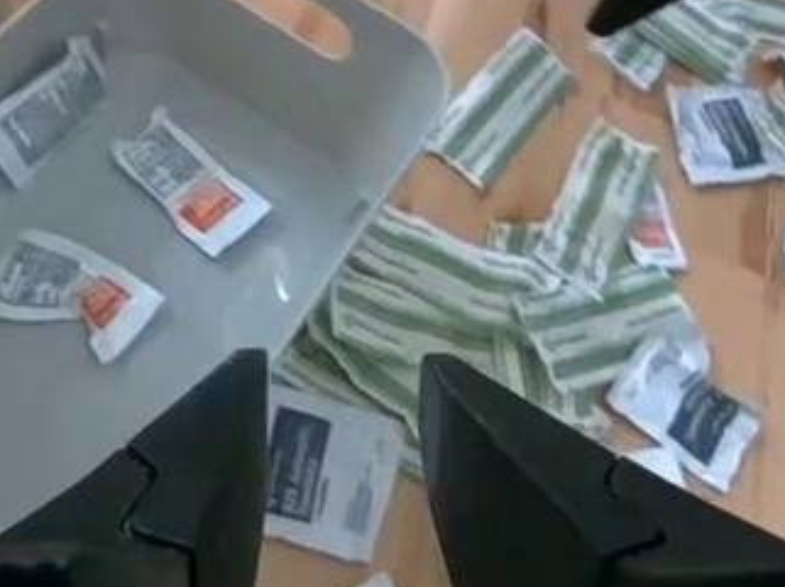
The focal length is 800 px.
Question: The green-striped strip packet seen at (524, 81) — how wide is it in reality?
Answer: Around 36 mm, I'd say.

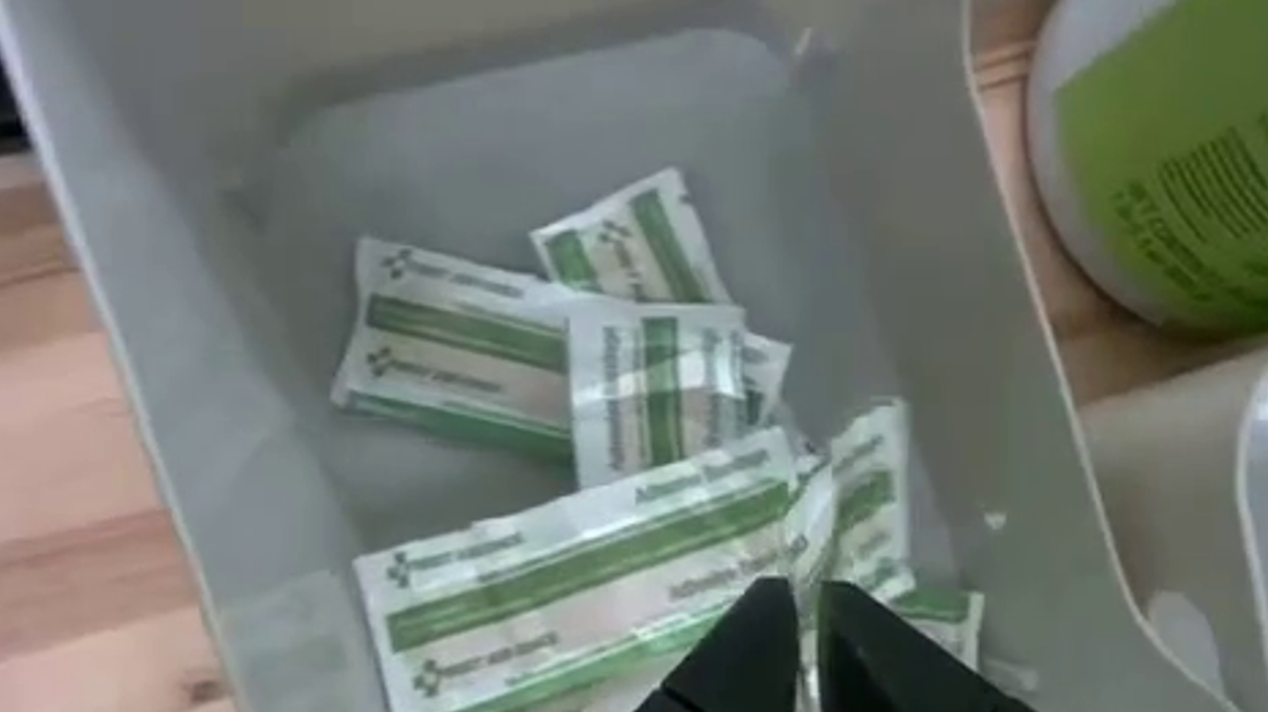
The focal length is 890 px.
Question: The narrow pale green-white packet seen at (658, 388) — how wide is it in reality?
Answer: Around 34 mm, I'd say.

